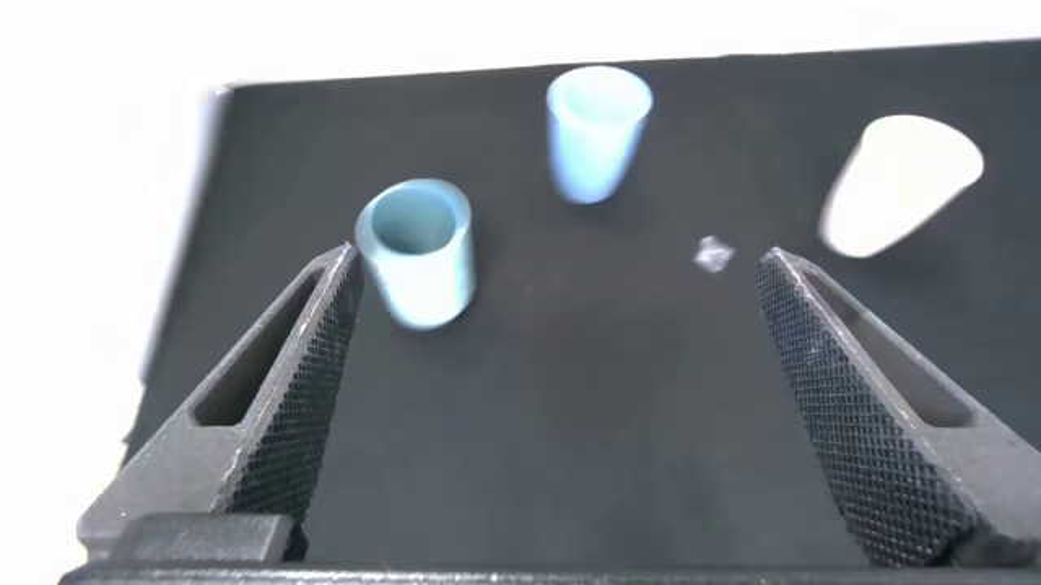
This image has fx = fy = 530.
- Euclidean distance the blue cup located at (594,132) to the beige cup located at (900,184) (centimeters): 23.4
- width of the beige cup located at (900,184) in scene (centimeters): 8.2
